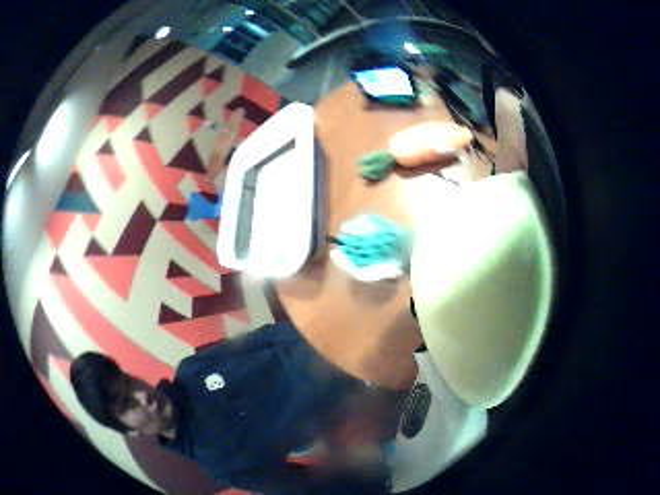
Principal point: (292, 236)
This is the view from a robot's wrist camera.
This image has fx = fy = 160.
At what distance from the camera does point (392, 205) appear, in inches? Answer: It's 10.1 in away.
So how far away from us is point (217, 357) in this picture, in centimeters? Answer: Around 37.5 cm.
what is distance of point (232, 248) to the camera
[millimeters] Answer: About 420 mm from the camera.
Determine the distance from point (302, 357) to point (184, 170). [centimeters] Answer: I'd say 245.2 cm.
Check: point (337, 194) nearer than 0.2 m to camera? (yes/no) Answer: no
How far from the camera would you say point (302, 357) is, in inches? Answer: It's 15.6 in away.
